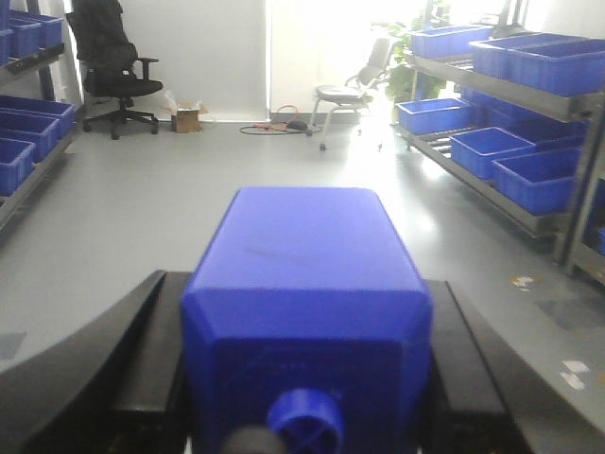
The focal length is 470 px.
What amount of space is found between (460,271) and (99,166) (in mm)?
2326

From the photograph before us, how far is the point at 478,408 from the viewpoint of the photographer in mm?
70

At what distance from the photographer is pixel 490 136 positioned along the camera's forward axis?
2696mm

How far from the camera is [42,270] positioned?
1958 mm

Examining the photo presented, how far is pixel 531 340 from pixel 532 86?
1101 millimetres

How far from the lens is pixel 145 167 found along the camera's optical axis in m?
3.132

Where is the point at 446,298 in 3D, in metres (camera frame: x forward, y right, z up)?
(0.100, 0.033, -0.020)

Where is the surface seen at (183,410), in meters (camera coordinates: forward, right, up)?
(0.081, -0.019, -0.035)

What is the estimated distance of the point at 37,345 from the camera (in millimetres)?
1551

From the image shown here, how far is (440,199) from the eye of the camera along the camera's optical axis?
110.72 inches

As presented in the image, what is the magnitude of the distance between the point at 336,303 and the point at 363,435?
0.023 meters

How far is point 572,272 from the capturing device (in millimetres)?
2040

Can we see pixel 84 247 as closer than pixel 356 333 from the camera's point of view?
No

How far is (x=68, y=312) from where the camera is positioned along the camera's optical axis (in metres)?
1.709

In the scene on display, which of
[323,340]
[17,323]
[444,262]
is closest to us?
[323,340]

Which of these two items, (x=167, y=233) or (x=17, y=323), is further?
(x=167, y=233)

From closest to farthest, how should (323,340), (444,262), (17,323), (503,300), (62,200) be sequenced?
(323,340) → (17,323) → (503,300) → (444,262) → (62,200)

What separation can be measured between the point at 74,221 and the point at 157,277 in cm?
250.1

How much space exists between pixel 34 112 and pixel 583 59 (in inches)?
107.49

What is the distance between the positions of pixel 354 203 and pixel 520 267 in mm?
2260

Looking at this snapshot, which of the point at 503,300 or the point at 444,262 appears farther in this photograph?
the point at 444,262

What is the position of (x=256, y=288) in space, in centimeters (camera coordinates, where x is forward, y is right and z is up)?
(7.8, -0.6, -1.4)

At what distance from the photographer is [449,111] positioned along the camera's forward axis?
310.2 centimetres
